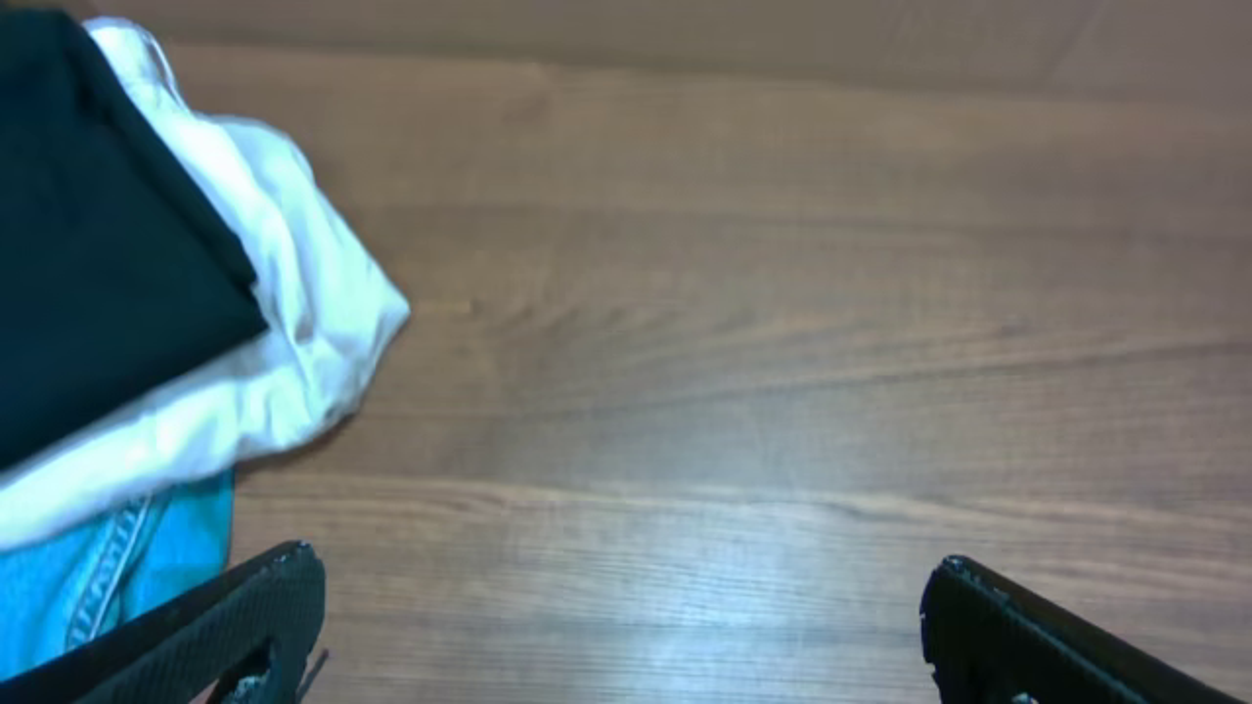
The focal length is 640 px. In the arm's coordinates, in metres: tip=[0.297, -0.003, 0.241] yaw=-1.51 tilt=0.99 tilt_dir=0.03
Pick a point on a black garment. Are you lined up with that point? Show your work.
Black garment: pixel (128, 274)
Where the gripper would land if lowered vertically: (594, 679)
Error right in the image ~ -0.214 m
Error up in the image ~ 0.150 m
Image right, in the arm's axes = (cos(yaw), sin(yaw)) = (cos(-1.51), sin(-1.51)) = (0.061, -0.998)
Image up, in the arm's axes = (-sin(yaw), cos(yaw)) = (0.998, 0.061)
Move = error right * image right + error up * image up = -0.214 * (0.061, -0.998) + 0.150 * (0.998, 0.061) = (0.137, 0.223) m
New position = tip + move = (0.297, -0.003) + (0.137, 0.223) = (0.434, 0.220) m
Distance to move = sqrt(0.137**2 + 0.223**2) = 0.262 m
Lined up (within 0.02 m)? 0.262 >= 0.02, so no
